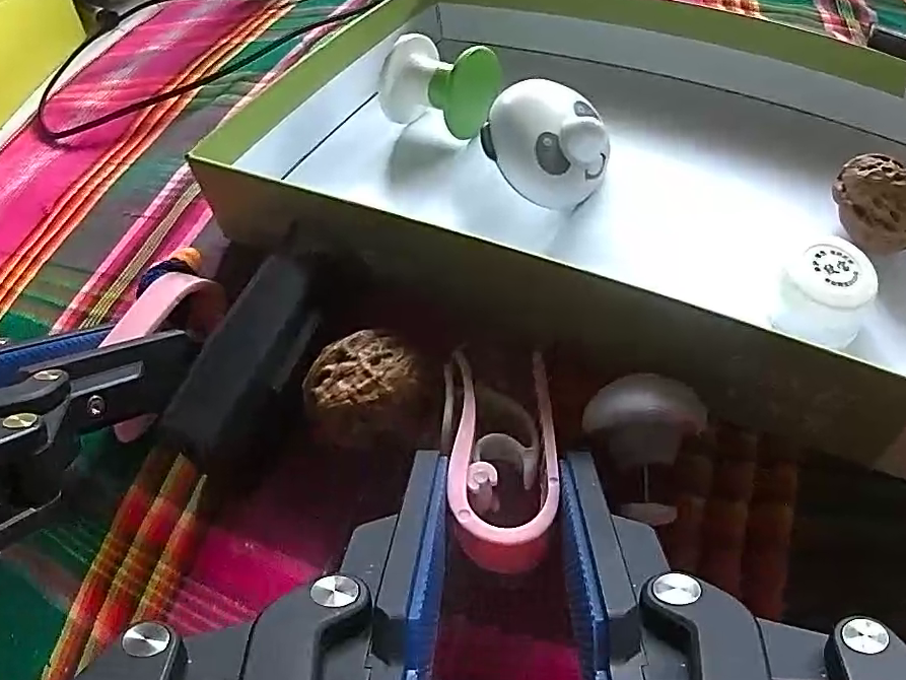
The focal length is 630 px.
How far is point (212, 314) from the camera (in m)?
0.160
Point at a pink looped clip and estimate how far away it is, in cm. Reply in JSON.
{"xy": [502, 475], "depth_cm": 12.2}
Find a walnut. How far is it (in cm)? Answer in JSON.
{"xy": [363, 389], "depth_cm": 12.8}
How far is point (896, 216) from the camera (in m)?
0.151
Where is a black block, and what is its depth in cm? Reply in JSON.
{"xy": [252, 358], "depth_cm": 13.4}
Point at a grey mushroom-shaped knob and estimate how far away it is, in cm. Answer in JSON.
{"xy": [644, 419], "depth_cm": 11.9}
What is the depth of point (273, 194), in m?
0.160
